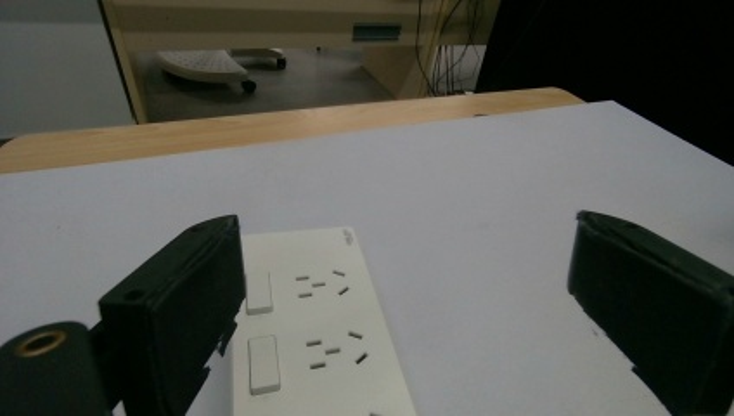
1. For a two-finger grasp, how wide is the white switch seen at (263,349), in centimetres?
About 1.3cm.
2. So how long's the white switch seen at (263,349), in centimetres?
Maybe 2.8cm.
